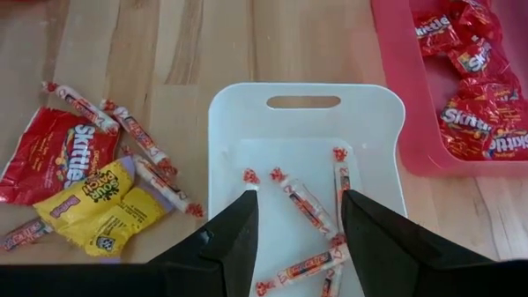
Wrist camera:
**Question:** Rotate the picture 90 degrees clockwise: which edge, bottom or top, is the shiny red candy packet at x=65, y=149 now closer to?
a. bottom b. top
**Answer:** b

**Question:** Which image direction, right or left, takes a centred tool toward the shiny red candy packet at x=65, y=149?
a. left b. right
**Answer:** a

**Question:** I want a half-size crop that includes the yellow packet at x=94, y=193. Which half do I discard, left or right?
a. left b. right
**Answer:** b

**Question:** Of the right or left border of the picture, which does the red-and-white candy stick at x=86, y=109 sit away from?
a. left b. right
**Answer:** b

